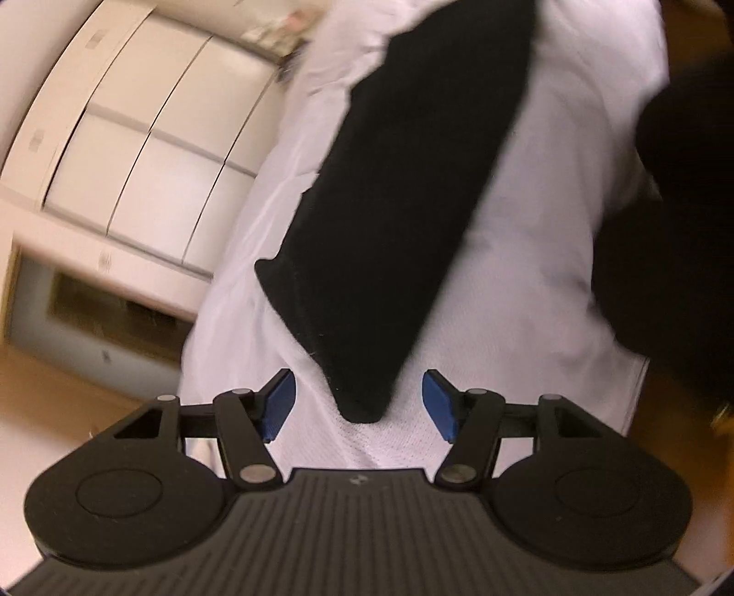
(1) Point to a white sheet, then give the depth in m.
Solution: [542, 257], 0.18 m
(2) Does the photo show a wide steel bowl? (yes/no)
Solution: No
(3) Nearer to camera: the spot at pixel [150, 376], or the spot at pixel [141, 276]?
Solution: spot at pixel [141, 276]
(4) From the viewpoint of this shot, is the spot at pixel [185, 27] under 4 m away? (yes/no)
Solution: Yes
